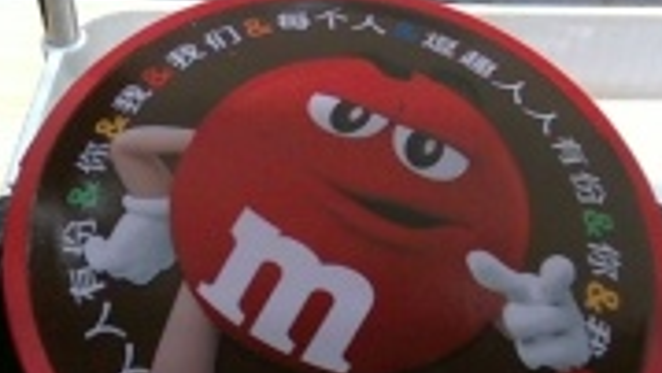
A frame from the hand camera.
Question: What is the distance between the point at [342, 230] and the round red tin at [338, 286], measured point to point (cm)?
Answer: 0.6 cm

Question: Let me know the depth of the round red tin at [338, 286]. Use cm.
Answer: 7.6 cm

Question: Would the point at [549, 49] be farther from the viewpoint than the point at [471, 134]? Return a boolean.
Answer: true

Question: quick q: the point at [186, 112] under 4 cm from the cam? Return a boolean.
Answer: false

Question: In terms of distance from the camera, by what margin does the point at [12, 94] exceed the point at [541, 289] (cm)?
Answer: 29.1 cm

Question: Can you tell how far the point at [438, 134] is from the camera (cm)?
Answer: 8.7 cm

